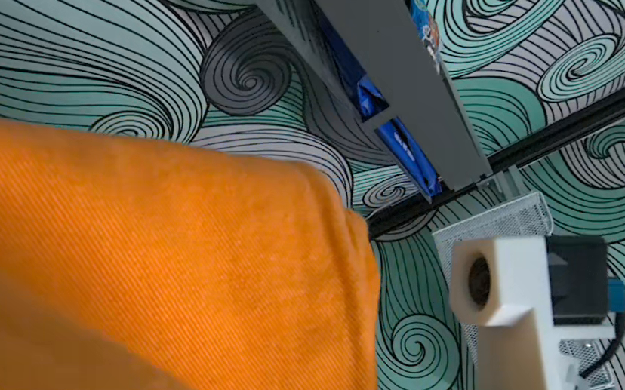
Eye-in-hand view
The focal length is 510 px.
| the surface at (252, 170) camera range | 0.185 m |
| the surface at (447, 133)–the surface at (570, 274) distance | 0.255 m |
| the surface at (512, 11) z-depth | 0.620 m |
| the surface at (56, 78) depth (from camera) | 0.470 m |
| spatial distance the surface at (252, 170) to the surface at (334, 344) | 0.066 m |
